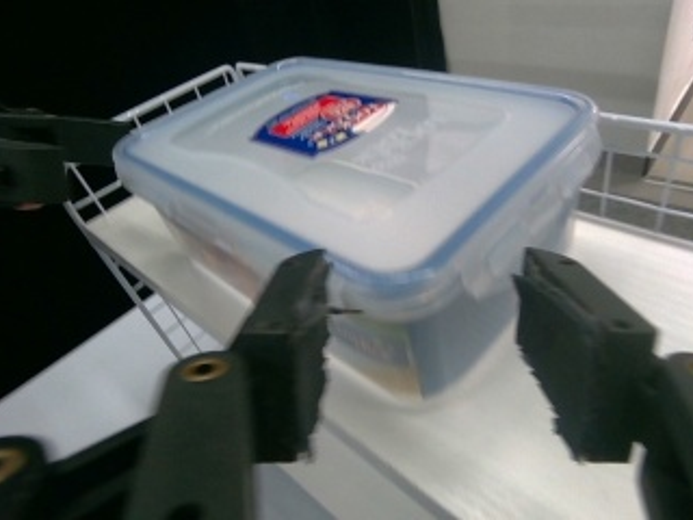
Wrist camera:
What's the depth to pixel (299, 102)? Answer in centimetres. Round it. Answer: Its depth is about 23 cm.
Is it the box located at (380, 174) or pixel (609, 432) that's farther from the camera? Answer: Probably the box located at (380, 174).
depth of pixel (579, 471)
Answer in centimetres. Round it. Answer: The depth is 14 cm.
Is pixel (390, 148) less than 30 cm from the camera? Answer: Yes.
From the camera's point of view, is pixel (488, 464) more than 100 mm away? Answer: Yes.
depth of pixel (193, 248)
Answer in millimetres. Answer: That's 249 mm.
